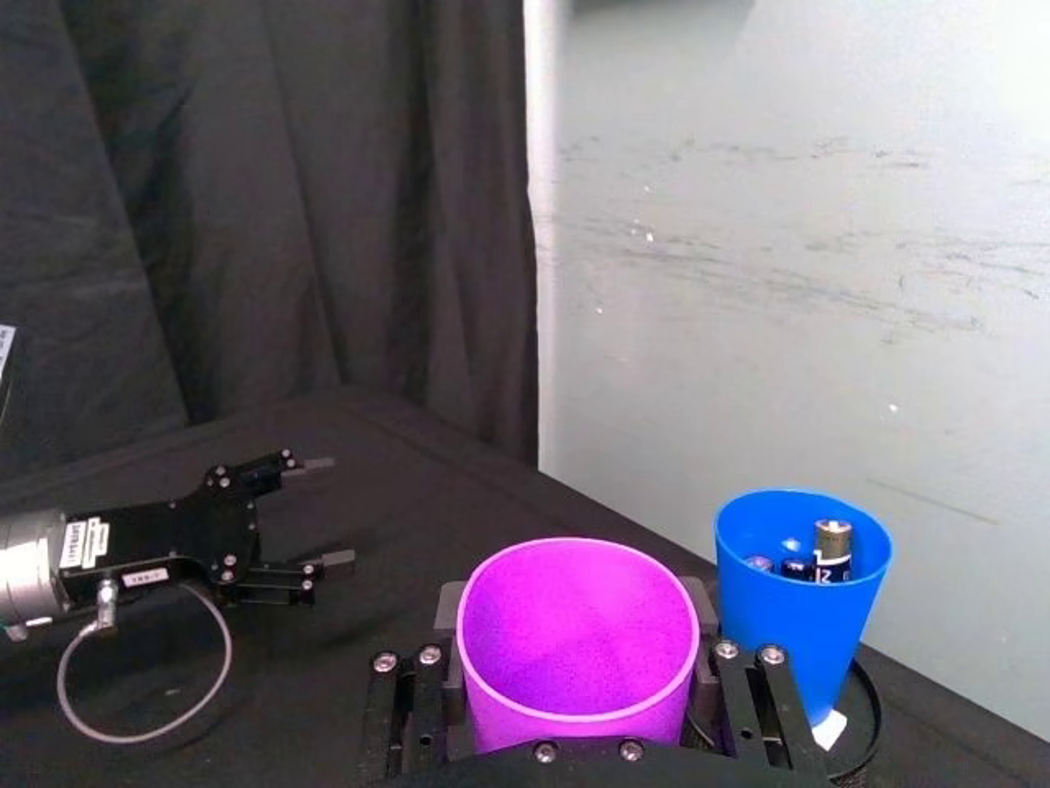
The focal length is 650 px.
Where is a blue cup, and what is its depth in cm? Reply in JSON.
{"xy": [811, 619], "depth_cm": 22.4}
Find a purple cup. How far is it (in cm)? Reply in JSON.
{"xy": [578, 631], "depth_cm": 16.6}
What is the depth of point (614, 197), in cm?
85.6
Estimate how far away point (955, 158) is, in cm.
55.9
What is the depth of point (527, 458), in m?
1.072
